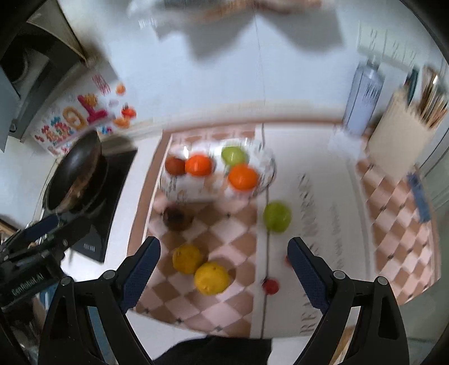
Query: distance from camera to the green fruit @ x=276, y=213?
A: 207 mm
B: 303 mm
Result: B
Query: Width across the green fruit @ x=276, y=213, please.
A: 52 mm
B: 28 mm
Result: A
